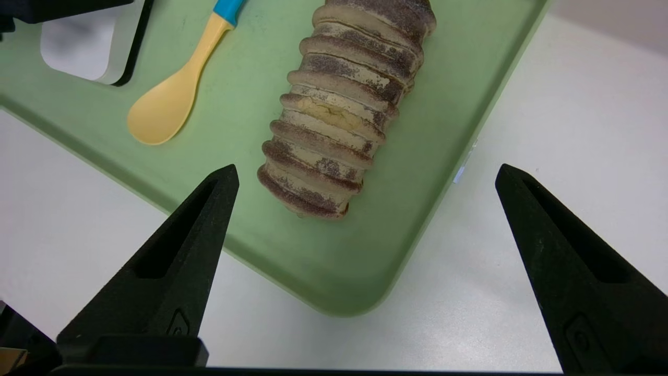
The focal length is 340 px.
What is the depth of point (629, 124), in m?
0.19
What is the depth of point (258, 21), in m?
0.24
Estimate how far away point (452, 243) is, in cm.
20.8
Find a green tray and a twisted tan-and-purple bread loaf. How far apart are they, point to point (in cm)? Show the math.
Green tray: pixel (335, 261), depth: about 22.0 cm
Twisted tan-and-purple bread loaf: pixel (351, 81), depth: about 17.7 cm
Offset across the image: about 10.4 cm
Depth offset = 22.0 - 17.7 = 4.3 cm
Straight-line distance = sqrt(offset across the image^2 + depth offset^2) = sqrt(10.4^2 + 4.3^2) = 11.3 cm
